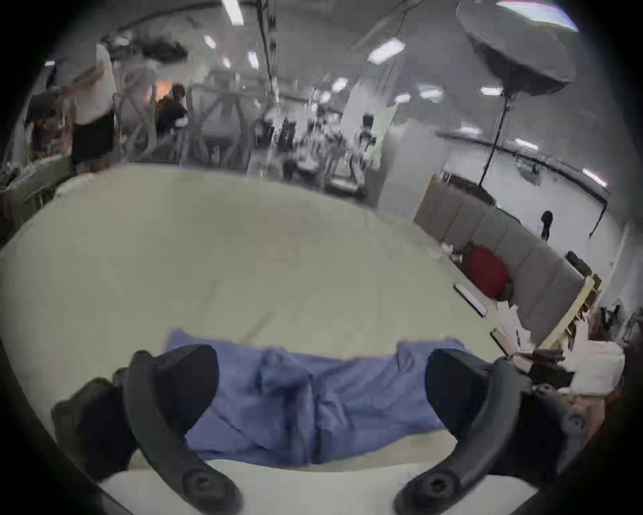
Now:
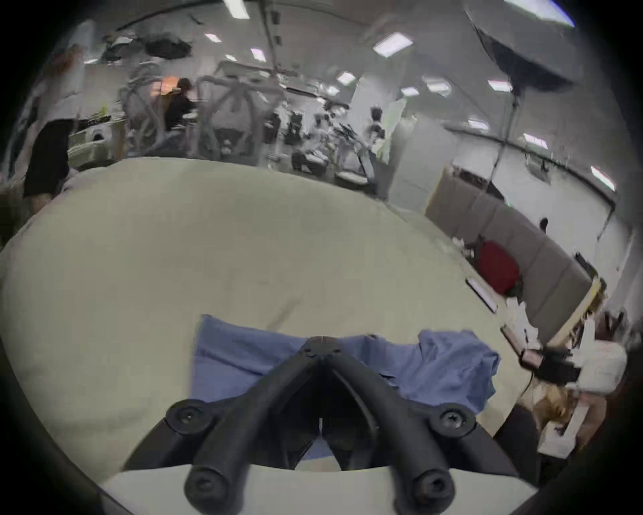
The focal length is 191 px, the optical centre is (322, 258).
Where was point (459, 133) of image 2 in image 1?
[450, 139]
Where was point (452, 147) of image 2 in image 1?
[443, 152]
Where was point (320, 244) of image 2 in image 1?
[303, 253]
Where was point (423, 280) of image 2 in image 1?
[408, 288]
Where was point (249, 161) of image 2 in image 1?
[239, 169]
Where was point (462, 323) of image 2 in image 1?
[447, 330]
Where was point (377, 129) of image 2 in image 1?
[369, 136]
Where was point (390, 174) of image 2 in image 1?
[380, 181]
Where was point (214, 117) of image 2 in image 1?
[204, 124]
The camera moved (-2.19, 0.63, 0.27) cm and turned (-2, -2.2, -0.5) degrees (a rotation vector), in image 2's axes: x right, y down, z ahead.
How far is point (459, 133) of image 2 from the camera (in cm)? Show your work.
In image 1: (450, 139)
Lens distortion: too large to triangulate
Depth by eye ≈ 508.6 cm
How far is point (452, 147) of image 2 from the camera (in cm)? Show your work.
In image 1: (443, 152)
Lens distortion: too large to triangulate
Depth by eye ≈ 244.5 cm
